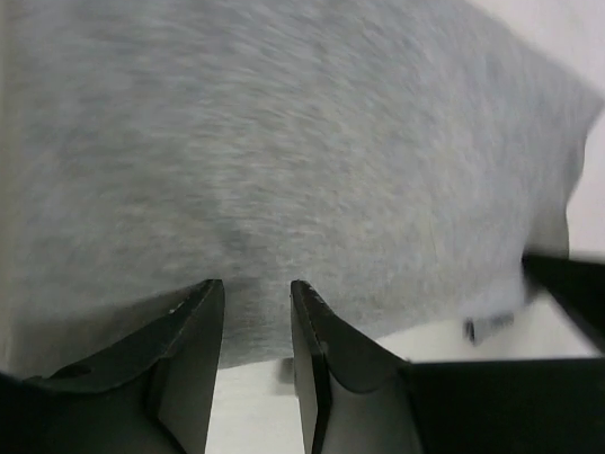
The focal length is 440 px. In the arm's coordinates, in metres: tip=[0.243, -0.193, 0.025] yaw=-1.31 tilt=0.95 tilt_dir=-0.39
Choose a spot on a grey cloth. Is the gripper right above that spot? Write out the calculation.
Grey cloth: at (257, 127)
Going straight down, the gripper lands at: (234, 284)
Gap right in the picture ~ 0.011 m
Gap up in the picture ~ 0.055 m
Picture right, in the arm's axes = (cos(yaw), sin(yaw)) = (cos(-1.31), sin(-1.31)) = (0.258, -0.966)
Picture up, in the arm's axes = (-sin(yaw), cos(yaw)) = (0.966, 0.258)
Move = gap right * picture right + gap up * picture up = 0.011 * (0.258, -0.966) + 0.055 * (0.966, 0.258) = (0.056, 0.004) m
New position = tip + move = (0.243, -0.193) + (0.056, 0.004) = (0.299, -0.189) m
Distance to move = sqrt(0.056**2 + 0.004**2) = 0.056 m
Lined up (within 0.02 m)? 0.056 >= 0.02, so no
